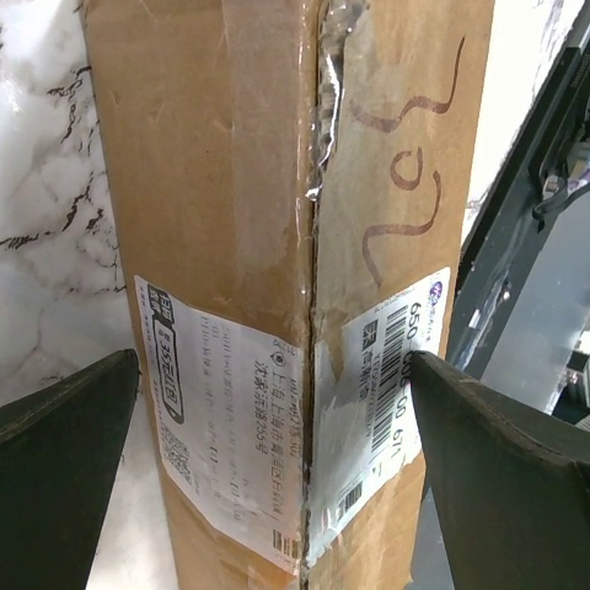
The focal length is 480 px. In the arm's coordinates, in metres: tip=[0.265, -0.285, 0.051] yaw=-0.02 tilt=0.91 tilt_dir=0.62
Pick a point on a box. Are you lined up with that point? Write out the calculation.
Box: pixel (289, 138)
Going straight down, the gripper lands at: (270, 361)
Offset right in the picture ≈ -0.024 m, after correcting for the viewing angle (in raw pixels, the point is right of the landing spot)
Offset up in the picture ≈ 0.068 m
Picture right, in the arm's axes = (cos(yaw), sin(yaw)) = (cos(-0.02), sin(-0.02)) = (1.000, -0.020)
Picture up, in the arm's axes = (-sin(yaw), cos(yaw)) = (0.020, 1.000)
Move = offset right · picture right + offset up · picture up = -0.024 · (1.000, -0.020) + 0.068 · (0.020, 1.000) = (-0.023, 0.068) m
New position = tip + move = (0.265, -0.285) + (-0.023, 0.068) = (0.242, -0.217) m
Distance to move = √((-0.023)² + 0.068²) = 0.072 m
Lined up (within 0.02 m)? 0.072 ≥ 0.02, so no
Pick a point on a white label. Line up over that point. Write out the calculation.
White label: pixel (226, 380)
Going straight down, the gripper lands at: (270, 361)
Offset right in the picture ≈ -0.024 m
Offset up in the picture ≈ 0.009 m, after correcting for the viewing angle (in raw pixels, the point is below the landing spot)
Picture right, in the arm's axes = (cos(yaw), sin(yaw)) = (cos(-0.02), sin(-0.02)) = (1.000, -0.020)
Picture up, in the arm's axes = (-sin(yaw), cos(yaw)) = (0.020, 1.000)
Move = offset right · picture right + offset up · picture up = -0.024 · (1.000, -0.020) + 0.009 · (0.020, 1.000) = (-0.024, 0.009) m
New position = tip + move = (0.265, -0.285) + (-0.024, 0.009) = (0.241, -0.276) m
Distance to move = √((-0.024)² + 0.009²) = 0.026 m
Already lined up (within 0.02 m)? 0.026 ≥ 0.02, so no
